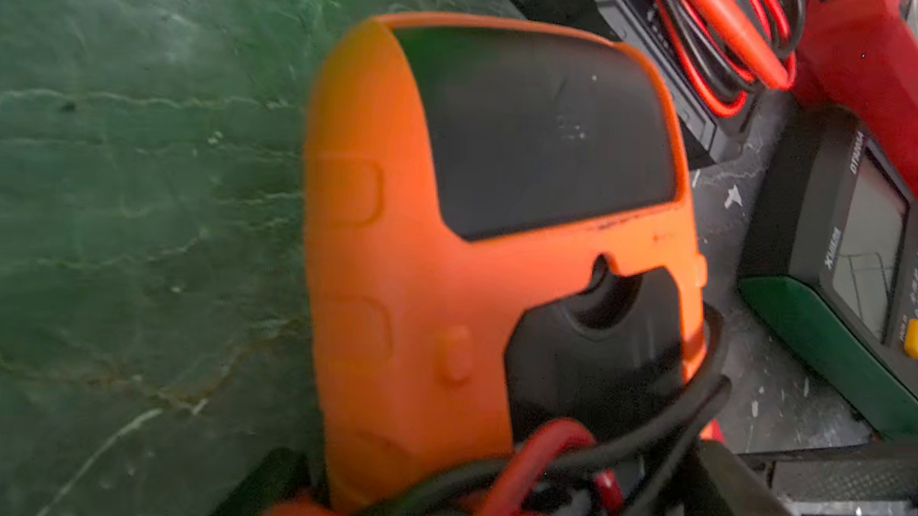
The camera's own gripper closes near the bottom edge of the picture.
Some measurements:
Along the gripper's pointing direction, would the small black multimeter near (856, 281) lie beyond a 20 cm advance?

no

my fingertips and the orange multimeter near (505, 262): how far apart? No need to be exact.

5 cm

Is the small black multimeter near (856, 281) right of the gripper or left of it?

right

